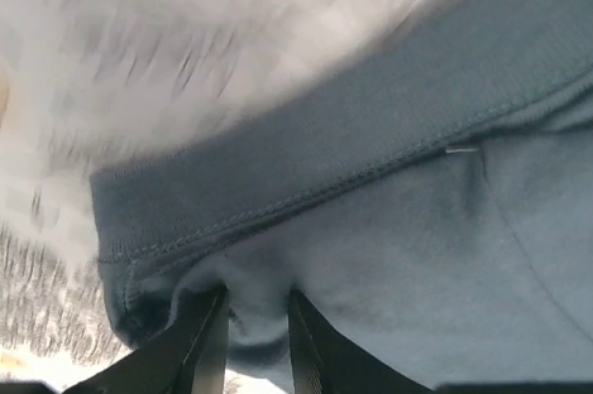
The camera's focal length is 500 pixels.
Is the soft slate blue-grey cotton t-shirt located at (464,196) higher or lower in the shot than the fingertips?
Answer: The soft slate blue-grey cotton t-shirt located at (464,196) is higher in the shot.
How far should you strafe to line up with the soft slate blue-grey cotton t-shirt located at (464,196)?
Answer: 1.8 in to the right or so.
